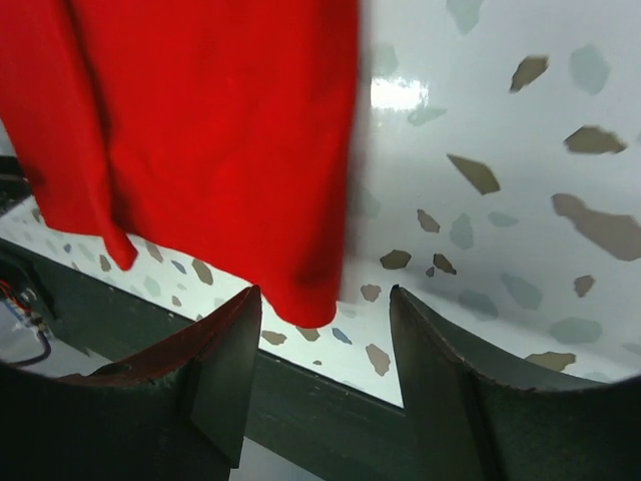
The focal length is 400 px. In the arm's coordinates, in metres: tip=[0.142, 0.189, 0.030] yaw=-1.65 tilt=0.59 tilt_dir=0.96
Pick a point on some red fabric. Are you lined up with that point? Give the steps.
Red fabric: at (185, 125)
Going straight down, the gripper lands at: (345, 271)
Error right in the image ~ -0.077 m
Error up in the image ~ 0.048 m
Image right, in the arm's axes = (cos(yaw), sin(yaw)) = (cos(-1.65), sin(-1.65)) = (-0.079, -0.997)
Image up, in the arm's axes = (-sin(yaw), cos(yaw)) = (0.997, -0.079)
Move = error right * image right + error up * image up = -0.077 * (-0.079, -0.997) + 0.048 * (0.997, -0.079) = (0.054, 0.073) m
New position = tip + move = (0.142, 0.189) + (0.054, 0.073) = (0.196, 0.262) m
Distance to move = sqrt(0.054**2 + 0.073**2) = 0.091 m
Lined up (within 0.02 m)? 0.091 >= 0.02, so no
